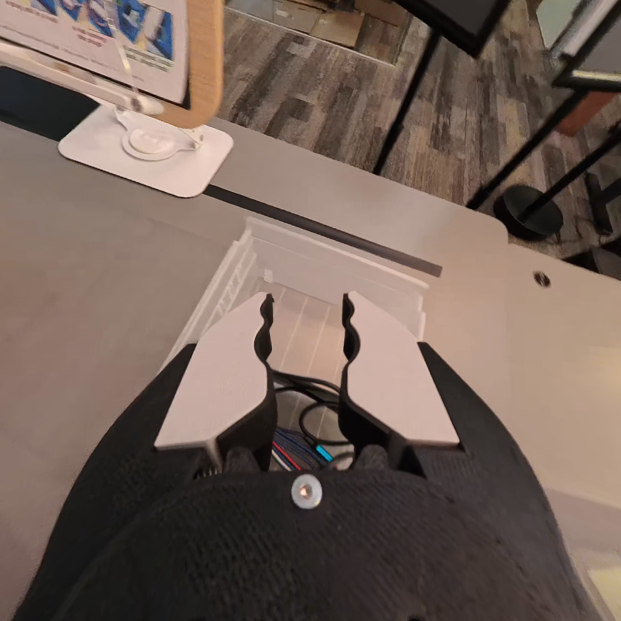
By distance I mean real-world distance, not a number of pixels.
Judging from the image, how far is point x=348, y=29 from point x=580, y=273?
~2823 mm

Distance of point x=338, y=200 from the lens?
The depth is 453 mm.

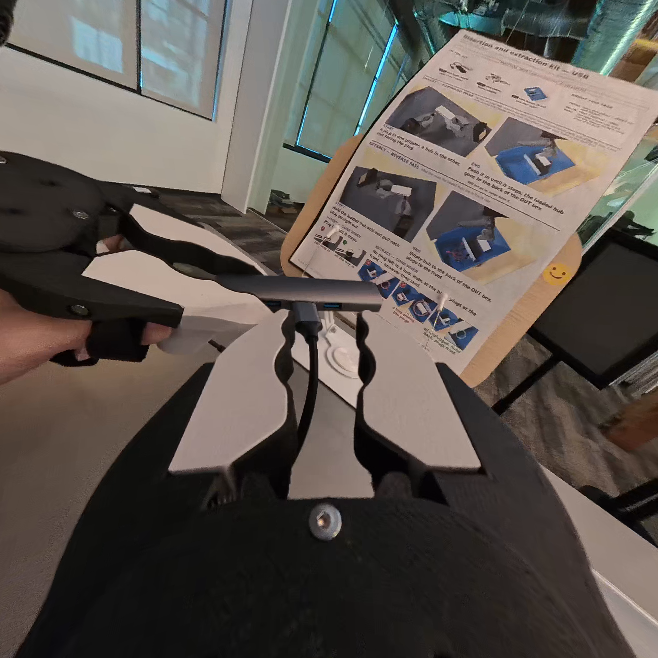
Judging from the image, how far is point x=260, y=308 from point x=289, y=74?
~3762 mm

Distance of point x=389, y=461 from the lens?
The depth is 68 mm.

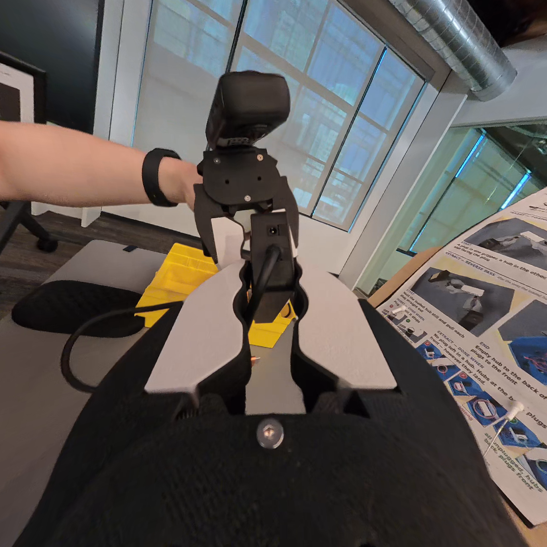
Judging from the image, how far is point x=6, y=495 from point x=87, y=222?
~2582 mm

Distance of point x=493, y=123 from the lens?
The depth is 2437 mm.

